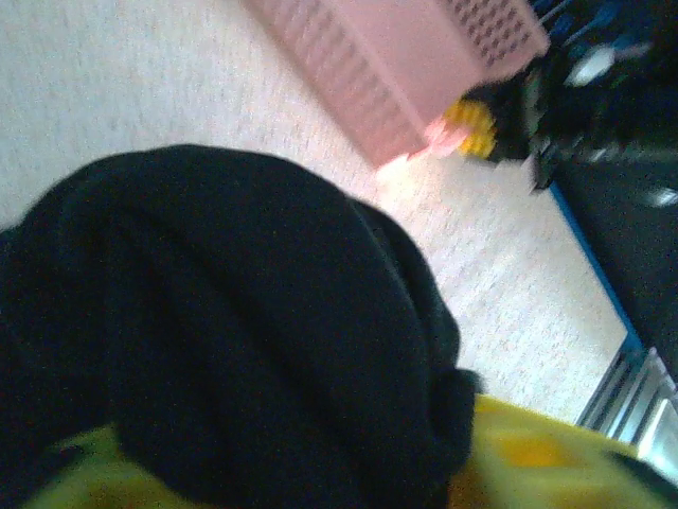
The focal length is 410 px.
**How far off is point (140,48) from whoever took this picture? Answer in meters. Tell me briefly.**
Point (140,48) appears at a camera distance of 0.316 meters.

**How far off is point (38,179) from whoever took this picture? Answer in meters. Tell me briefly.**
Point (38,179) appears at a camera distance of 0.266 meters.

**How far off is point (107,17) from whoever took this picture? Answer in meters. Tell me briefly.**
Point (107,17) appears at a camera distance of 0.309 meters.

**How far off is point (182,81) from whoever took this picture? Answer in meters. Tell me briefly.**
Point (182,81) appears at a camera distance of 0.327 meters.

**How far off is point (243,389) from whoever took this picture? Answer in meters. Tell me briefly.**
Point (243,389) appears at a camera distance of 0.061 meters.

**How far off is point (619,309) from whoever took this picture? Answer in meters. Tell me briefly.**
Point (619,309) appears at a camera distance of 0.560 meters.

